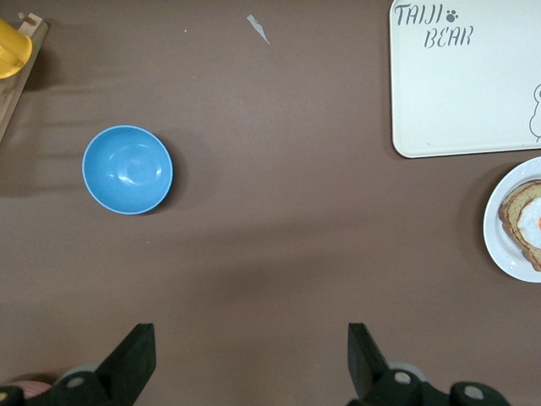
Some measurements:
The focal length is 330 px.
the spot at (161, 316) distance from viewpoint: 582 mm
farther target (the spot at (525, 378), the spot at (298, 89)): the spot at (525, 378)
camera range to the spot at (419, 172): 567 mm
distance from camera to the spot at (509, 206): 555 mm
estimated 3D distance, the spot at (525, 378) to the spot at (509, 206): 350 mm
the spot at (377, 322) depth estimate: 601 mm
